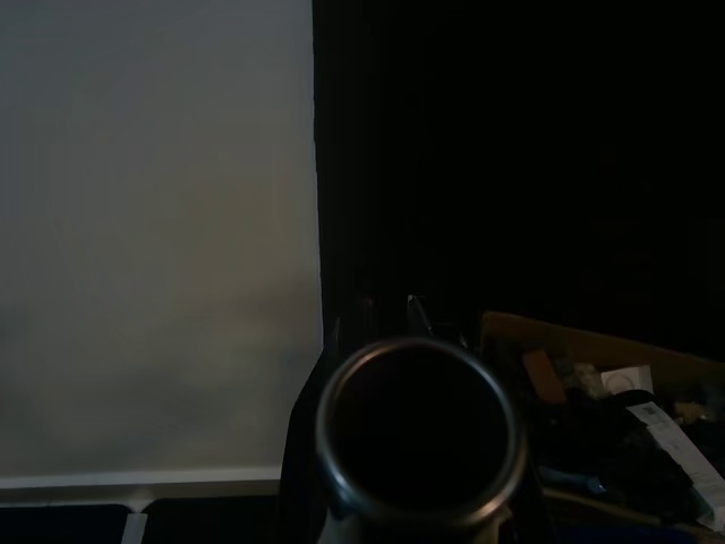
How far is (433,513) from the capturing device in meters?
0.057

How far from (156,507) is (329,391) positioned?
83.4 cm

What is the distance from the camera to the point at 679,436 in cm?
56.5

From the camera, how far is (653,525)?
521mm

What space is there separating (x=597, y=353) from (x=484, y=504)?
711mm

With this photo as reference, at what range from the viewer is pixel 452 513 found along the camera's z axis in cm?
5.7

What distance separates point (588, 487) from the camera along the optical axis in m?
0.574

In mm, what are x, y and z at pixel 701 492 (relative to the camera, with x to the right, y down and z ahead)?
(384, 250, 513)

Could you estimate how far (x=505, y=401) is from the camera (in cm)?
6.2

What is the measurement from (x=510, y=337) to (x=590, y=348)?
0.119m

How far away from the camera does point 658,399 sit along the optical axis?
69.3 cm

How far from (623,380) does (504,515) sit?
732mm

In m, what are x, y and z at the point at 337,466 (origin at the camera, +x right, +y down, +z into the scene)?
(-0.004, 0.025, 0.059)

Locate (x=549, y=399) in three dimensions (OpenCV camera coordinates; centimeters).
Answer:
(26.6, 18.1, 64.7)

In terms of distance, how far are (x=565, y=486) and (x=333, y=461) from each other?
2.127 ft

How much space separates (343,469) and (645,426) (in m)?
0.651

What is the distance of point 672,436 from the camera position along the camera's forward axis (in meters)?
0.564

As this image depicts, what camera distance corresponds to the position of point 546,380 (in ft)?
2.182
